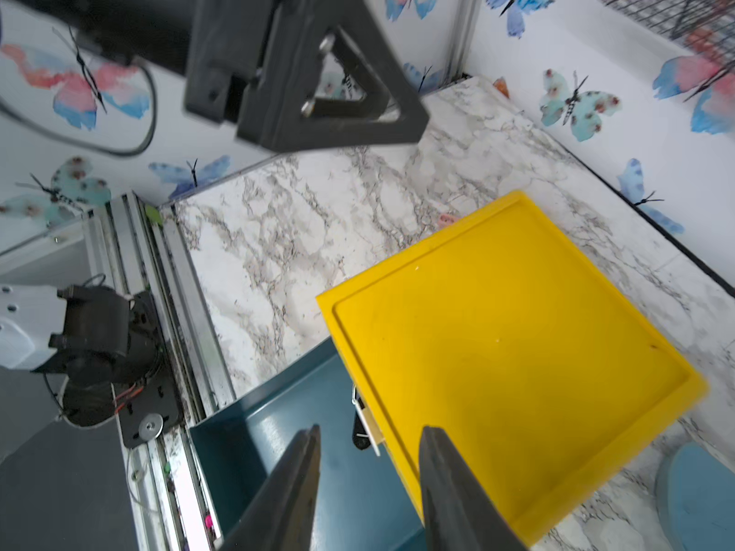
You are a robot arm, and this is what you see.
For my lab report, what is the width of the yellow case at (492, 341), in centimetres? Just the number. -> 20.1
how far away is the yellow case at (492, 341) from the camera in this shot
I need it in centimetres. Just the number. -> 22.0
